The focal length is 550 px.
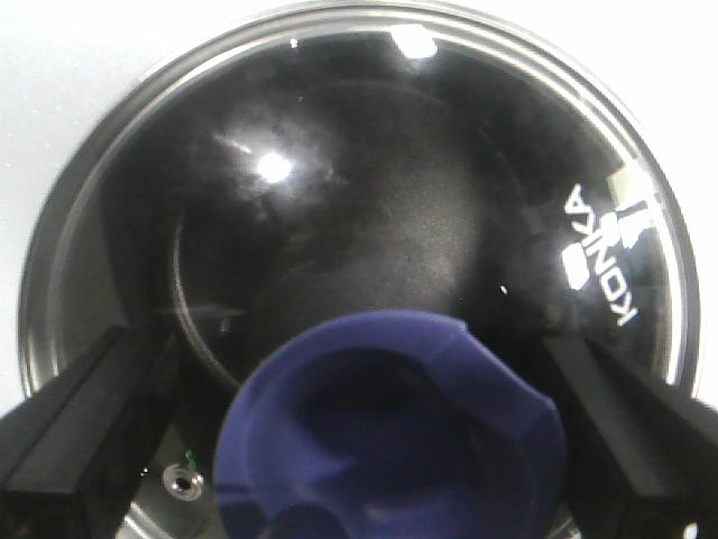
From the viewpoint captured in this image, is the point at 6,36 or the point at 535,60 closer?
the point at 535,60

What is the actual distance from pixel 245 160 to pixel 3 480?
0.315 ft

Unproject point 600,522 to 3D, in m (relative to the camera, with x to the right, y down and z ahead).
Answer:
(0.034, 0.039, 0.077)

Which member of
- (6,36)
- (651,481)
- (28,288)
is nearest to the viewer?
(651,481)

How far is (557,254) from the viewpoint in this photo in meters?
0.144

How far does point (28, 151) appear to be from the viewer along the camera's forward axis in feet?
0.732

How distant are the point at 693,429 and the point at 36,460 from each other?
89 mm

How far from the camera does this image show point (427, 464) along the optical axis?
0.091 metres

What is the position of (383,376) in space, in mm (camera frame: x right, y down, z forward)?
(4, 21, 90)

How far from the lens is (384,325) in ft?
0.280

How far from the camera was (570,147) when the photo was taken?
144mm

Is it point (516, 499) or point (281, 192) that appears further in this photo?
point (281, 192)

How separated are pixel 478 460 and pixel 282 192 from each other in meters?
0.090

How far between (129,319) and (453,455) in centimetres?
9.3

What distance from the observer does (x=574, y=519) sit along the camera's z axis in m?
0.084

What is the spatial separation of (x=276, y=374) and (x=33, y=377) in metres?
0.085

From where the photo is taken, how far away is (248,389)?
3.38 inches

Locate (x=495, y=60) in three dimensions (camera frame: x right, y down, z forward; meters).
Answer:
(0.035, -0.048, 0.144)

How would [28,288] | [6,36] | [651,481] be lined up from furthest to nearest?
[6,36], [28,288], [651,481]

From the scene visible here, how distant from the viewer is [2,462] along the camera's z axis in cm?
7.4

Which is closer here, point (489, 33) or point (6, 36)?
point (489, 33)

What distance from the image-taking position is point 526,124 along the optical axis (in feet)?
0.481

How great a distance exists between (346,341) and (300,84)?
0.284 feet
